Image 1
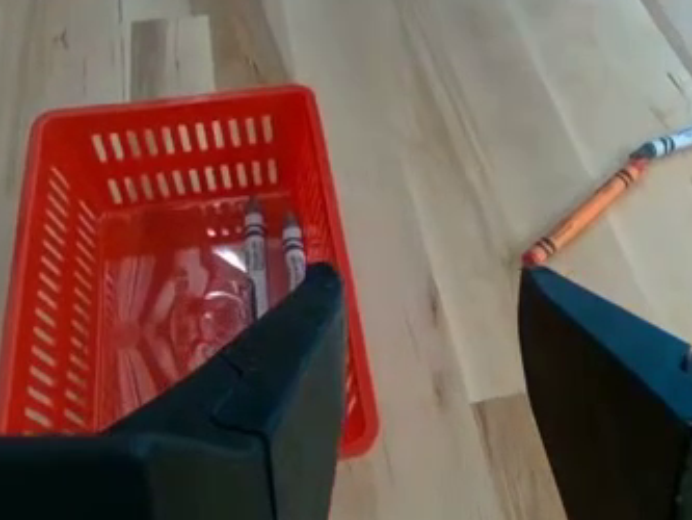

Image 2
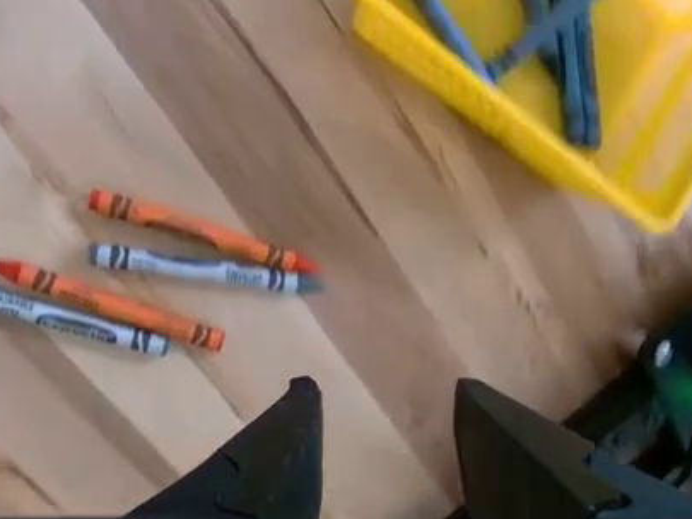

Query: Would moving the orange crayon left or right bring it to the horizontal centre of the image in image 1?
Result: left
